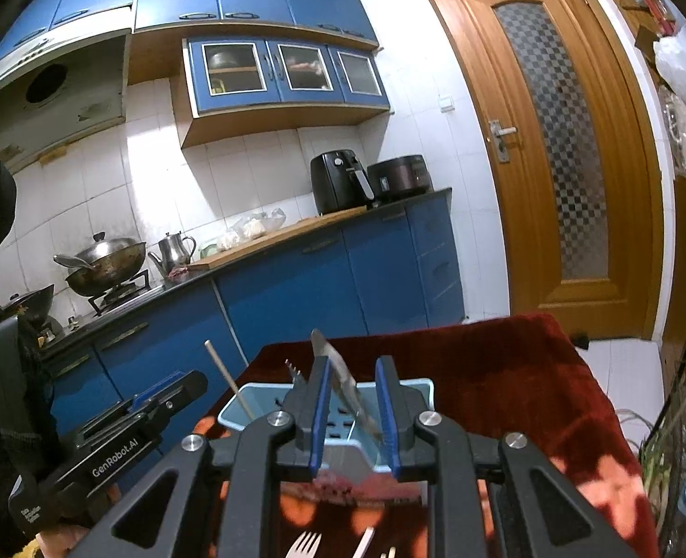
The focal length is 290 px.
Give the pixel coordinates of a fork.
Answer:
(301, 552)

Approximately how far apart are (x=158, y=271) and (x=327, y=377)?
3.950 feet

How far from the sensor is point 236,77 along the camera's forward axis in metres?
0.88

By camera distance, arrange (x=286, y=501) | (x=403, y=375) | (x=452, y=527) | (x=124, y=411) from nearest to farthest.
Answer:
(x=452, y=527), (x=124, y=411), (x=286, y=501), (x=403, y=375)

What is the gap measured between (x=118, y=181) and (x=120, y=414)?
3.829 feet

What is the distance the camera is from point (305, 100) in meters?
1.07

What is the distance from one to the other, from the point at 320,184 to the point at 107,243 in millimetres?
923

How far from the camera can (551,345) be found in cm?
31.9

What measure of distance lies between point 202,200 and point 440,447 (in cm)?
130.2

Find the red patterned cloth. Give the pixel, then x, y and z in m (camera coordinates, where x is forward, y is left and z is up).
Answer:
(514,379), at (0.298, -0.216, -0.124)

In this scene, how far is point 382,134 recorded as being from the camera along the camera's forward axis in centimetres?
156.2

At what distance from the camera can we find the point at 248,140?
1.24m

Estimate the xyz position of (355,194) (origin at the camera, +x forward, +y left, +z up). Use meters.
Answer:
(1.238, -0.053, 0.373)

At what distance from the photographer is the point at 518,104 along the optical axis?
83.8 cm

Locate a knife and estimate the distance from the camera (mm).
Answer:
(341, 379), 228 mm

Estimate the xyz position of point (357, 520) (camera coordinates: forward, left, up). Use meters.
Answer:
(0.193, -0.012, -0.219)

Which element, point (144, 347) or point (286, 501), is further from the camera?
point (144, 347)

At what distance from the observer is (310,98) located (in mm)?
1091

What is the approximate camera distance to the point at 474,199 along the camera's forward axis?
1337 mm

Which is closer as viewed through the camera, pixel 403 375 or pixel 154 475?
pixel 154 475
